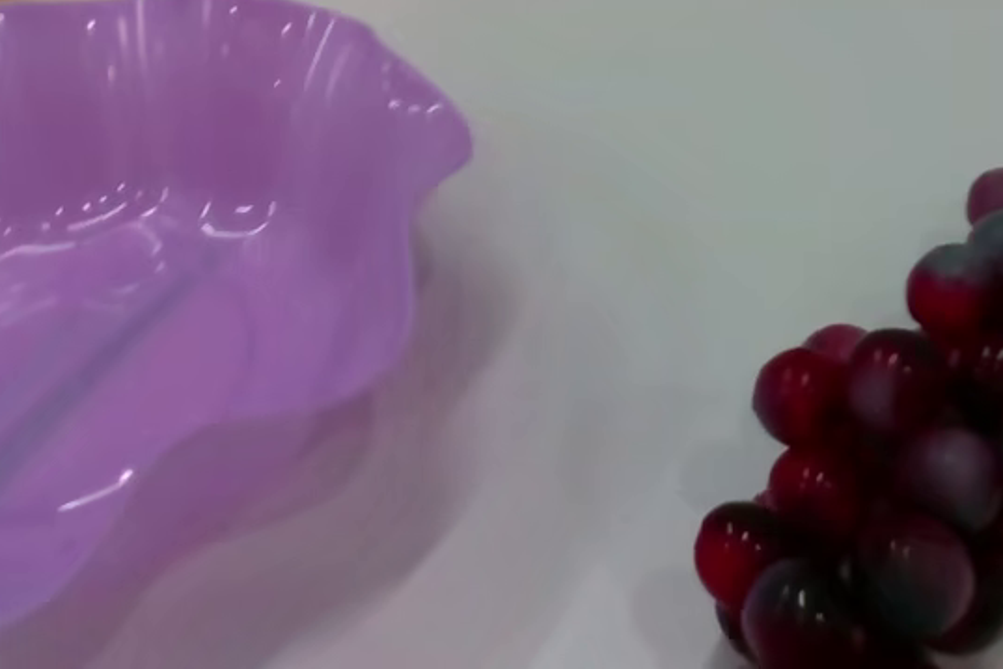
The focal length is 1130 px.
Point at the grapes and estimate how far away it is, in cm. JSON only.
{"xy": [962, 446], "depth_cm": 19.7}
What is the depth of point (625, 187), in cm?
32.5
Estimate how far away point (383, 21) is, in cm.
42.2
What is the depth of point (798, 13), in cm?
39.2
